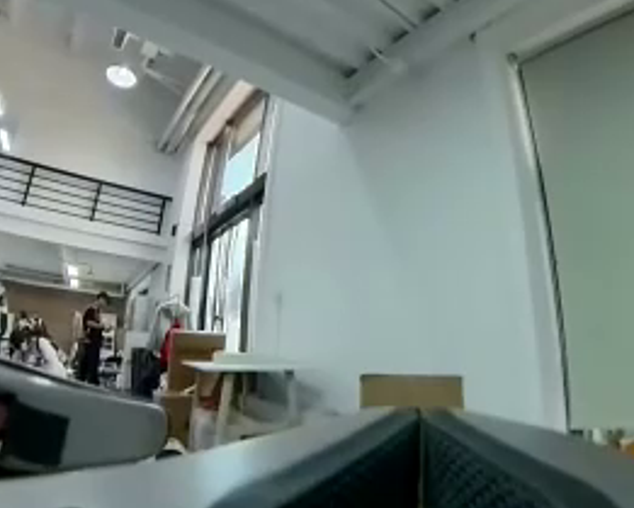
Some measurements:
Q1. At what distance from the camera does the spot at 358,100 appear? Answer in metres. No need to be exact.
A1. ~2.4 meters

Q2. Of the spot at 591,334 and the spot at 387,309, which one is farther from the camera?
A2. the spot at 387,309

Q3. Between the spot at 341,239 and the spot at 88,164, which is further from where the shot was taken?
A3. the spot at 88,164

